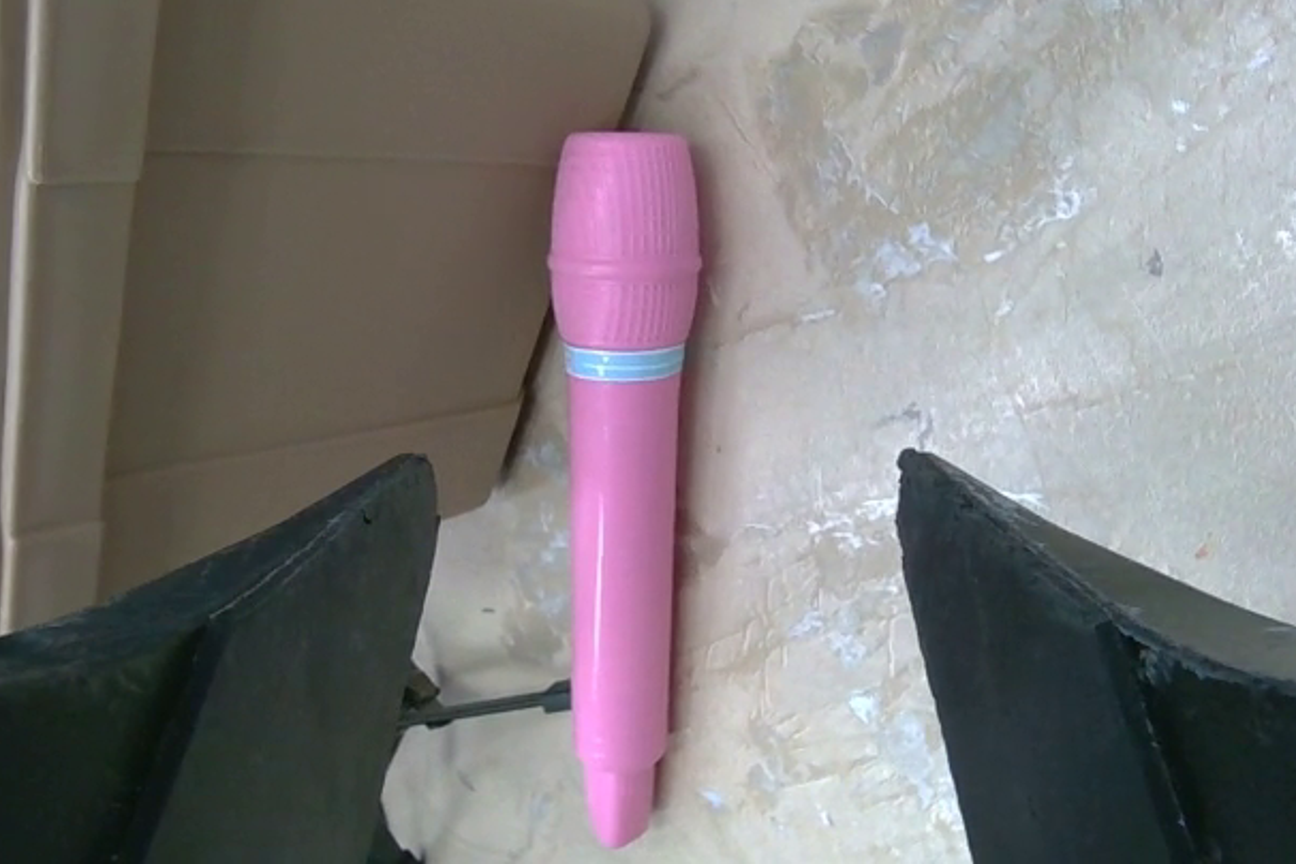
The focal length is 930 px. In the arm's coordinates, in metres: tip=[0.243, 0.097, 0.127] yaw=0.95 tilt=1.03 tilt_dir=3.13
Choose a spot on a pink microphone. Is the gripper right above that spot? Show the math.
Pink microphone: pixel (623, 206)
Spot straight below the gripper: (984, 457)
Offset right in the image ≈ -0.084 m
Offset up in the image ≈ 0.066 m
Image right, in the arm's axes = (cos(yaw), sin(yaw)) = (cos(0.95), sin(0.95)) = (0.582, 0.813)
Image up, in the arm's axes = (-sin(yaw), cos(yaw)) = (-0.813, 0.582)
Move = offset right × image right + offset up × image up = -0.084 × (0.582, 0.813) + 0.066 × (-0.813, 0.582) = (-0.103, -0.030) m
Target = tip + move = (0.243, 0.097) + (-0.103, -0.030) = (0.140, 0.067) m
Distance to move = √((-0.103)² + (-0.030)²) = 0.107 m
Lined up (within 0.02 m)? 0.107 ≥ 0.02, so no
